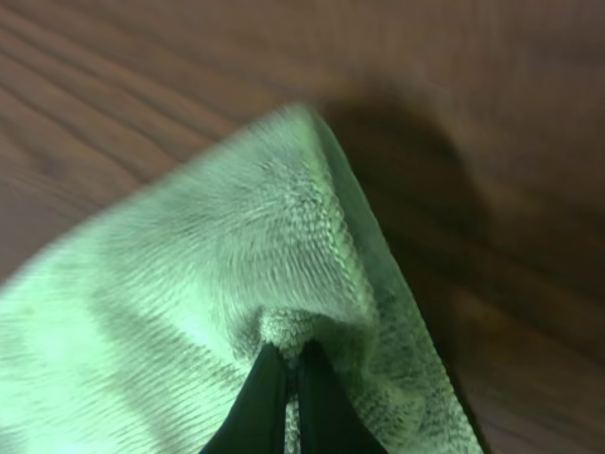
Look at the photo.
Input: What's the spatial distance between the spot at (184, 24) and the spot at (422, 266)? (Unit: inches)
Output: Approximately 5 inches.
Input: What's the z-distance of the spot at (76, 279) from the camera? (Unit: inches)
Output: The spot at (76, 279) sits about 6 inches away.
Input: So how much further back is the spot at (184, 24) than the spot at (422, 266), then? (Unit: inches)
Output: 1 inch.
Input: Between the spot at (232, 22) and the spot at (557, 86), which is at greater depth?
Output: Farther: the spot at (232, 22)
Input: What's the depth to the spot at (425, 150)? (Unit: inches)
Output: 5 inches from the camera.
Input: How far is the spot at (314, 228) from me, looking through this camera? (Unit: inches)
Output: Maybe 4 inches.
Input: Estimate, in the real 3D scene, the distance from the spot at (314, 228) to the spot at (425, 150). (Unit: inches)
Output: Estimated: 2 inches.
